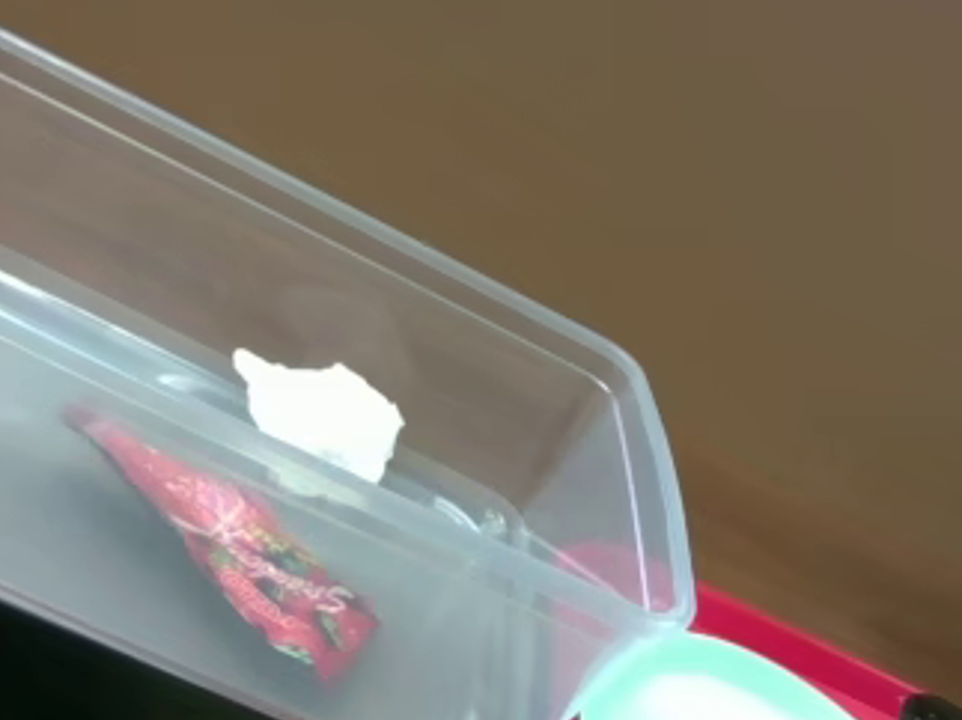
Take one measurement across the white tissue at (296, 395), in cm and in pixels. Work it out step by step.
Real size ≈ 6.8 cm
Edges: (237, 368), (394, 440)
Apparent size = √((394 − 237)² + (440 − 368)²) = 173 px
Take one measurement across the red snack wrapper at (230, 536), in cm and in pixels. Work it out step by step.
Real size ≈ 9.1 cm
Edges: (136, 438), (353, 663)
Apparent size = √((353 − 136)² + (663 − 438)²) = 313 px
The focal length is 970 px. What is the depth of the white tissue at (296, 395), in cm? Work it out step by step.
Distance from the camera = focal length × real size ÷ apparent size = 970 × 6.8 ÷ 173 = 38.1 cm
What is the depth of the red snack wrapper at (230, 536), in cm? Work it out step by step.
Distance from the camera = focal length × real size ÷ apparent size = 970 × 9.1 ÷ 313 = 28.2 cm
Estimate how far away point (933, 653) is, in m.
0.568
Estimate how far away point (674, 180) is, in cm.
57.9
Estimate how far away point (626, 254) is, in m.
0.603
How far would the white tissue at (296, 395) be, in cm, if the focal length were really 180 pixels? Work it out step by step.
Distance from the camera = focal length × real size ÷ apparent size = 180 × 6.8 ÷ 173 = 7.1 cm
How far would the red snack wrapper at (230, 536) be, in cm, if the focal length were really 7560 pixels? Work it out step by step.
Distance from the camera = focal length × real size ÷ apparent size = 7560 × 9.1 ÷ 313 = 219.8 cm
